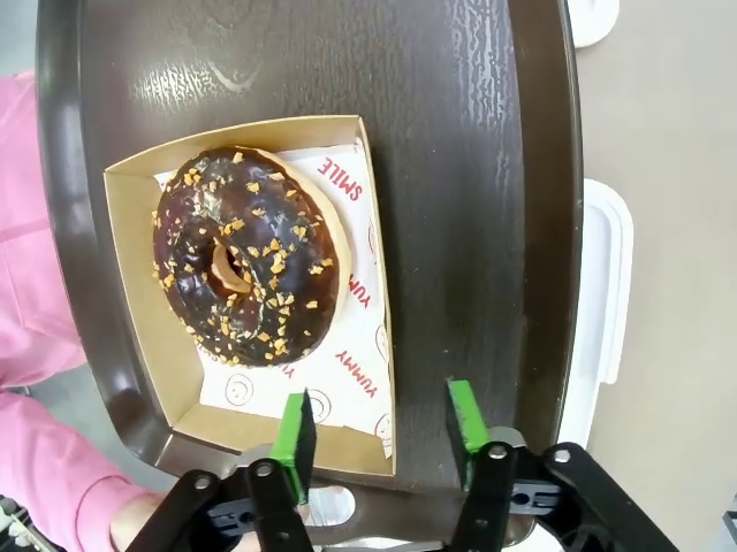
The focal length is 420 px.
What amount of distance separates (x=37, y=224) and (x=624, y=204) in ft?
1.761

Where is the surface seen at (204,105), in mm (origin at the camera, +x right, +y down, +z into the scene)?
(-74, -80, 169)

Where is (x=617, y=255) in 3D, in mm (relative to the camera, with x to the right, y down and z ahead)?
(202, -20, 294)

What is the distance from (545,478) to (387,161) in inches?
4.78

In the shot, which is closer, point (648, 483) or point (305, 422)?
point (305, 422)

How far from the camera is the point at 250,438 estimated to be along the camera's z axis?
19.3cm

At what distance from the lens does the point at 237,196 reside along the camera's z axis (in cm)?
13.7

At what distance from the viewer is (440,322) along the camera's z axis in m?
0.171

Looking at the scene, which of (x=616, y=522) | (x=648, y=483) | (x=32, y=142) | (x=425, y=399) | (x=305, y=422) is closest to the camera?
(x=616, y=522)

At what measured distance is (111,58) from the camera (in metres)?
0.178

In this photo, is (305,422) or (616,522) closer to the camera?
(616,522)

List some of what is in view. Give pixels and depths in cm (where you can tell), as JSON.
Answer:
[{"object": "carton", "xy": [362, 346]}, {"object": "tray", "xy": [461, 174], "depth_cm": 15.3}, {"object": "chocolate donut", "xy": [244, 270]}]

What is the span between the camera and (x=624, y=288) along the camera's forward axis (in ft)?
0.979

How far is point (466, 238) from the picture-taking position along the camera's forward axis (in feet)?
0.520

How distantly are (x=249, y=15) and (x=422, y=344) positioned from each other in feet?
0.535

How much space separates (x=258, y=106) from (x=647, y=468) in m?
0.511

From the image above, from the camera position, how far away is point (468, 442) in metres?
0.103

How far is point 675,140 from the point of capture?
268 mm
